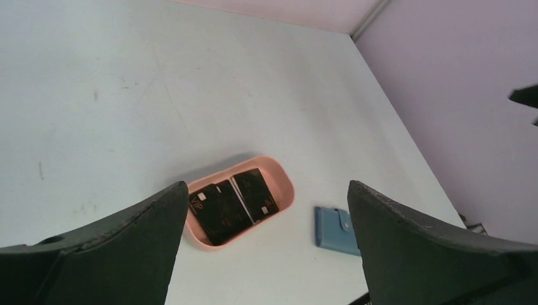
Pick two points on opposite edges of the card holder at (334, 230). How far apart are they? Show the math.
True size ≈ 7.7 cm
Edge pixels: (337, 208), (337, 251)
Size in the image = 251 − 208 = 43 px
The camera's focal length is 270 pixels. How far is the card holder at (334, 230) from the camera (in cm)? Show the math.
Distance from the camera = focal length × true size / size in the image = 270 × 7.7 / 43 = 48.3 cm
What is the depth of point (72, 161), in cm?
36.7
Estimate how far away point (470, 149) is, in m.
0.75
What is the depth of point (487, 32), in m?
0.69
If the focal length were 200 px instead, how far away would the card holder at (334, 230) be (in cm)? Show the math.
Distance from the camera = focal length × true size / size in the image = 200 × 7.7 / 43 = 35.8 cm
